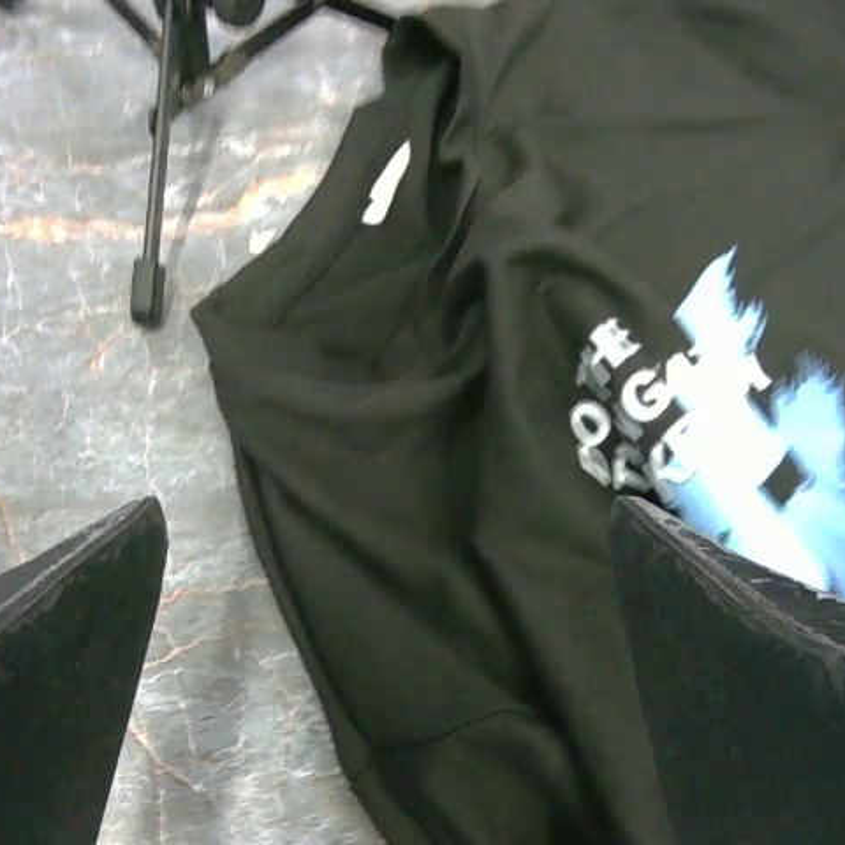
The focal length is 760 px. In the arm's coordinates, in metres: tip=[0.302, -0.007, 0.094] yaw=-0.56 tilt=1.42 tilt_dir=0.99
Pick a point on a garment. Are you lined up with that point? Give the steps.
Garment: pixel (467, 477)
Where the gripper would land, going straight down: (363, 620)
Error right in the picture ≈ 0.030 m
Error up in the picture ≈ 0.041 m
Picture right, in the arm's axes = (cos(yaw), sin(yaw)) = (cos(-0.56), sin(-0.56)) = (0.847, -0.531)
Picture up, in the arm's axes = (-sin(yaw), cos(yaw)) = (0.531, 0.847)
Move = error right × picture right + error up × picture up = 0.030 × (0.847, -0.531) + 0.041 × (0.531, 0.847) = (0.047, 0.019) m
Goal = tip + move = (0.302, -0.007) + (0.047, 0.019) = (0.349, 0.012) m
Length of the move = √(0.047² + 0.019²) = 0.051 m
Lined up (within 0.02 m)? 0.051 ≥ 0.02, so no
